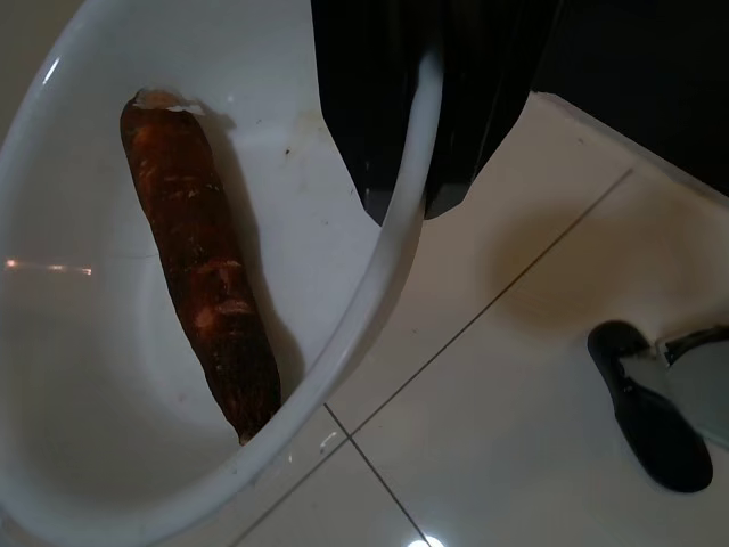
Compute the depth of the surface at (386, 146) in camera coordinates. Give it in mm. 73 millimetres
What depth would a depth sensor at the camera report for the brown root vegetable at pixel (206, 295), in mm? 125 millimetres
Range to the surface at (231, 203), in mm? 156 millimetres
